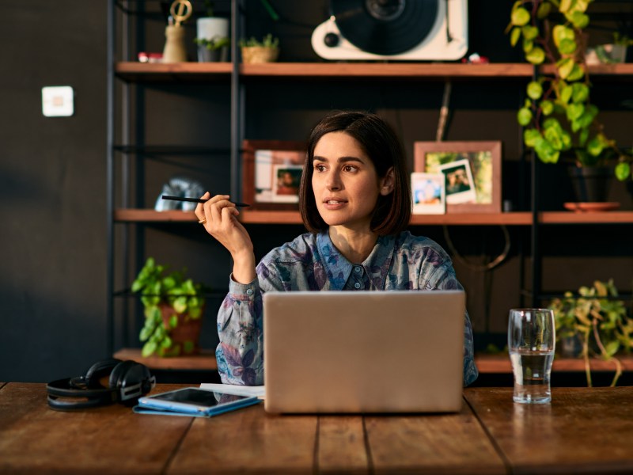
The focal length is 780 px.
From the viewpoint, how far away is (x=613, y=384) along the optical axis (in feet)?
9.68

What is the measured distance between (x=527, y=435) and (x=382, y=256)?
769mm

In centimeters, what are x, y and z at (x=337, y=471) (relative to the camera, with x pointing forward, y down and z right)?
(98, 29, 3)

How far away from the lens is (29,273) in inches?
132

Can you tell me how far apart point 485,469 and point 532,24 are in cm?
254

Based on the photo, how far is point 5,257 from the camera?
334 centimetres

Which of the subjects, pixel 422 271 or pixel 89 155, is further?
pixel 89 155

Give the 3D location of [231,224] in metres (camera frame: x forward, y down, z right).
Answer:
(1.58, -0.03, -0.17)

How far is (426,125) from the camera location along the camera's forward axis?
10.8 ft

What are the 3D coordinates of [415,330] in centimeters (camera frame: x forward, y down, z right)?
(120, 14, 15)

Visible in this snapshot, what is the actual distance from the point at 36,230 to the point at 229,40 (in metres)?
1.17

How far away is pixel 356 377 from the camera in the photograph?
1.21m

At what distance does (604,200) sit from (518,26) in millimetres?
775

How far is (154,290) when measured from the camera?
3.02 m

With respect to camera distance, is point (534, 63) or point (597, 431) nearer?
point (597, 431)

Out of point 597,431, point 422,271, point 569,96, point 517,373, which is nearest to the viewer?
point 597,431

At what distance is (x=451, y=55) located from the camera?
305 cm

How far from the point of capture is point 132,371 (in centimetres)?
135

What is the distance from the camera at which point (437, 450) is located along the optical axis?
105 centimetres

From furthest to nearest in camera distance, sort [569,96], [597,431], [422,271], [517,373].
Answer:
[569,96]
[422,271]
[517,373]
[597,431]

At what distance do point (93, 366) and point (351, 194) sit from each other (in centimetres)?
70

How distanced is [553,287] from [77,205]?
2044 millimetres

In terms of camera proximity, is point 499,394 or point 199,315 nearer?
point 499,394
